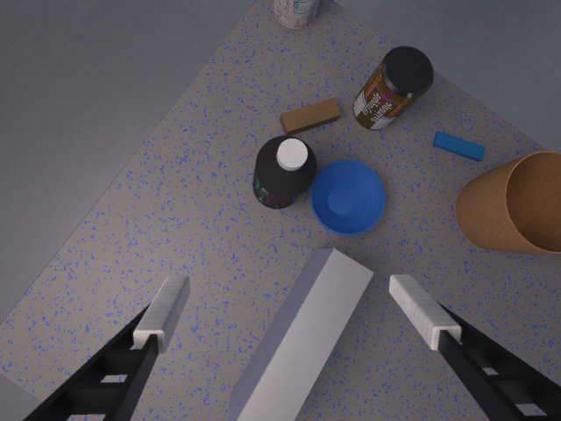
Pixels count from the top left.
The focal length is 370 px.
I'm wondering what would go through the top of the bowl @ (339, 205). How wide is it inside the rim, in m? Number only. 0.098
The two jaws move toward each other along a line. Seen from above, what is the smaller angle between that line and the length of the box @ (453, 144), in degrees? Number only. 18
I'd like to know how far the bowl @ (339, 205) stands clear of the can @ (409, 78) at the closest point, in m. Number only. 0.064
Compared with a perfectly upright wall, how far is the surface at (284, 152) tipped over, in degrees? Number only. 90
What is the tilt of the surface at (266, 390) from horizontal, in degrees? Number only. 0
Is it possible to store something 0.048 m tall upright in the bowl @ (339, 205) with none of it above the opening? no
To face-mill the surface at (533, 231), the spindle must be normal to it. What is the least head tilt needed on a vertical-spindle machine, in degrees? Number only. 84
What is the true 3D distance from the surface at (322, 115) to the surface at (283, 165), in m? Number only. 0.188
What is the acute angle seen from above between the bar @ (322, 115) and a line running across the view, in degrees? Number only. 20
